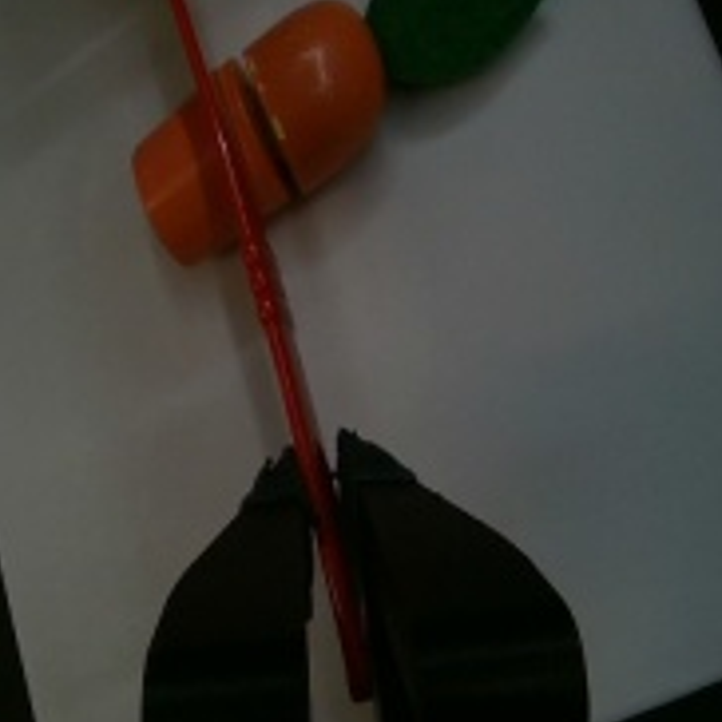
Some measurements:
### Relative to the camera, is the spot at (x=612, y=648) nearer than the spot at (x=184, y=442)? (yes/no)
Yes.

### what is distance of the spot at (x=9, y=612) to the camera
207 mm.

### Let me know the depth of the spot at (x=541, y=180).
196 mm.

### How far does the spot at (x=597, y=557) lie from the point of view of this shot?
180 mm.

### How far apart, point to point, are the spot at (x=184, y=442) and the spot at (x=612, y=648)?
138 mm.

### depth check: the spot at (x=267, y=716) beyond the spot at (x=77, y=660)? (yes/no)
No.

